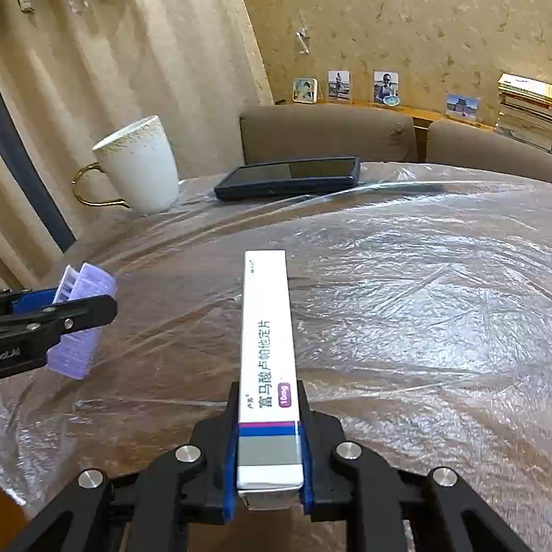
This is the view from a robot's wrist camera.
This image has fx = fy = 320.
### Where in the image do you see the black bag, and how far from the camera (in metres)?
Black bag not visible

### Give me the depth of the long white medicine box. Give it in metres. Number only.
0.115

